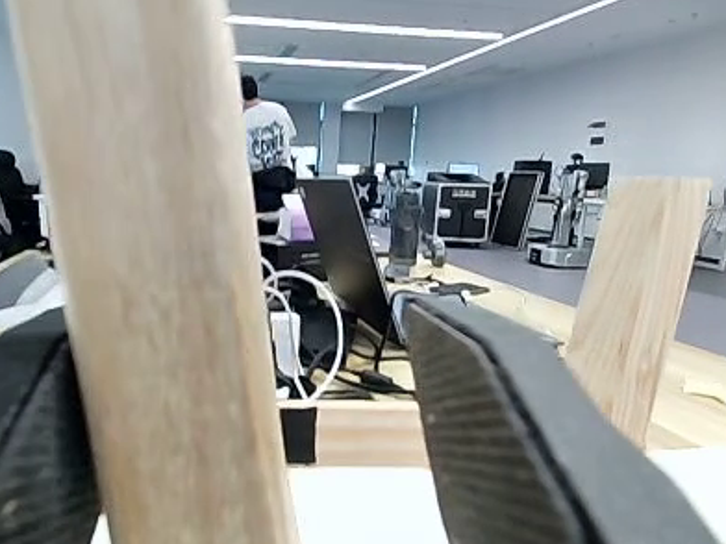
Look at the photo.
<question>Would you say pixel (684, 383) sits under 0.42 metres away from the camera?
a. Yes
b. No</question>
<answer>b.</answer>
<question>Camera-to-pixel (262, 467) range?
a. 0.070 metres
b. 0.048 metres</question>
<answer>a.</answer>
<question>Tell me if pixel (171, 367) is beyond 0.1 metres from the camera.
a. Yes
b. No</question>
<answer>b.</answer>
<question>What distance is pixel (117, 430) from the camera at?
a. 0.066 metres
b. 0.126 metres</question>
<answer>a.</answer>
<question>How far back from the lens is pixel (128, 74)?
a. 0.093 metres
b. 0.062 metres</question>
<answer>b.</answer>
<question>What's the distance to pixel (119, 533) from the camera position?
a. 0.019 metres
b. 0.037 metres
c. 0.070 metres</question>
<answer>c.</answer>
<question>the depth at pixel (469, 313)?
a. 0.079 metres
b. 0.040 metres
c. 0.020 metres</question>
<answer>a.</answer>
